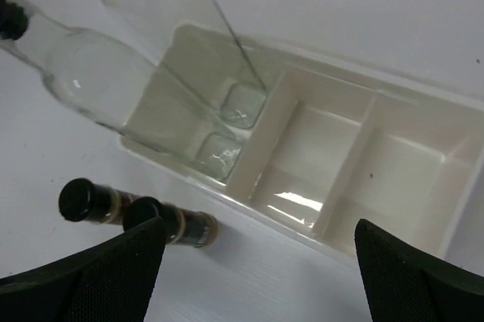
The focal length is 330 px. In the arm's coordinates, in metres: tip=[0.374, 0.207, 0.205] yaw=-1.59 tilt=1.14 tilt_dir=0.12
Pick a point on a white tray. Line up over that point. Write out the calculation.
White tray: pixel (409, 160)
Where the gripper would land: (303, 241)
Error right in the picture: about 0.088 m
Error up in the picture: about 0.082 m
Picture right, in the arm's axes = (cos(yaw), sin(yaw)) = (cos(-1.59), sin(-1.59)) = (-0.019, -1.000)
Picture up, in the arm's axes = (-sin(yaw), cos(yaw)) = (1.000, -0.019)
Move = error right * picture right + error up * picture up = 0.088 * (-0.019, -1.000) + 0.082 * (1.000, -0.019) = (0.080, -0.090) m
Goal = tip + move = (0.374, 0.207) + (0.080, -0.090) = (0.454, 0.117) m
Distance to move = sqrt(0.080^2 + (-0.090)^2) = 0.120 m
Lined up before moving (within 0.02 m)? 0.120 >= 0.02, so no
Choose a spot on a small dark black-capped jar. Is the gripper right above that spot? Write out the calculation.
Small dark black-capped jar: pixel (188, 227)
Where the gripper would land: (303, 241)
Error right in the picture: about -0.114 m
Error up in the picture: about 0.018 m
Picture right, in the arm's axes = (cos(yaw), sin(yaw)) = (cos(-1.59), sin(-1.59)) = (-0.019, -1.000)
Picture up, in the arm's axes = (-sin(yaw), cos(yaw)) = (1.000, -0.019)
Move = error right * picture right + error up * picture up = -0.114 * (-0.019, -1.000) + 0.018 * (1.000, -0.019) = (0.020, 0.114) m
Goal = tip + move = (0.374, 0.207) + (0.020, 0.114) = (0.394, 0.321) m
Distance to move = sqrt(0.020^2 + 0.114^2) = 0.116 m
Lined up (within 0.02 m)? 0.116 >= 0.02, so no
